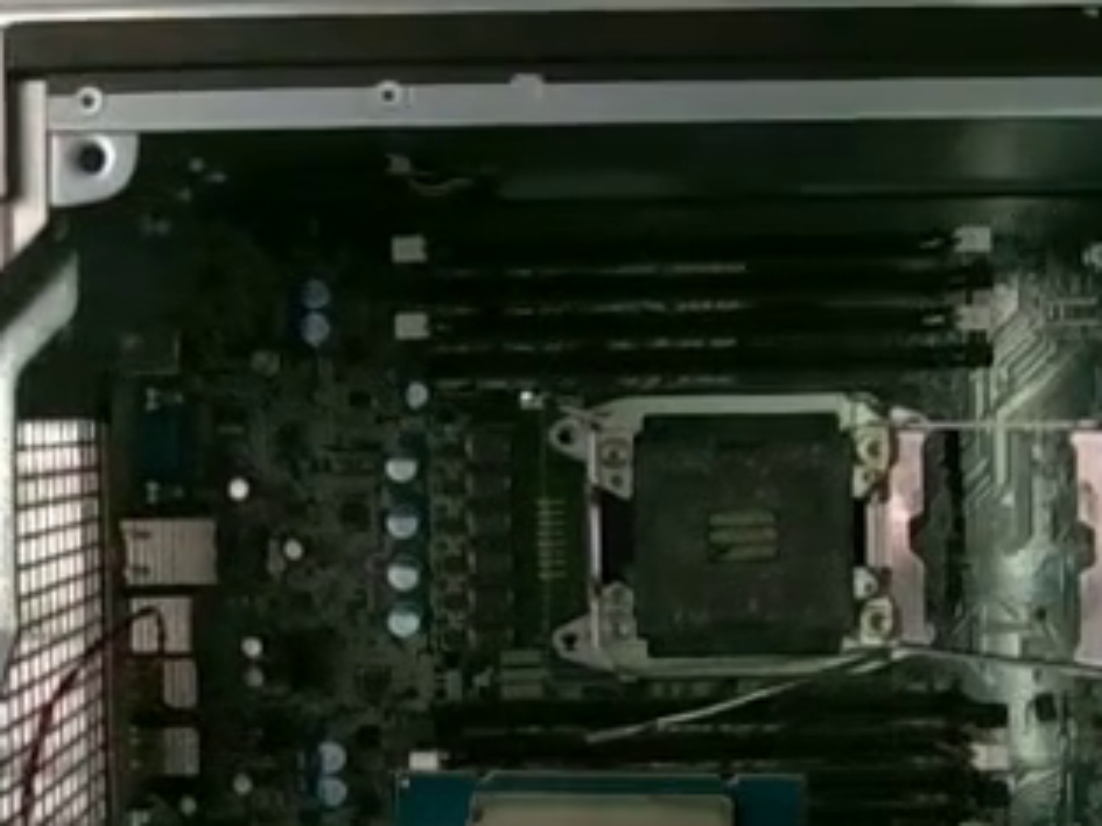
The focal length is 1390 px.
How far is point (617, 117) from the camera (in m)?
0.230
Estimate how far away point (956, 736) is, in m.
0.375
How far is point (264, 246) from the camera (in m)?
0.376
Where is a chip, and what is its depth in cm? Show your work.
Pixel: (743, 502)
Opposite edges: (743, 414), (743, 652)
Apparent span = 652 - 414 = 238 px
Physical span ≈ 6.4 cm
Distance = focal length · physical span / apparent span = 1390 · 6.4 / 238 = 37.4 cm
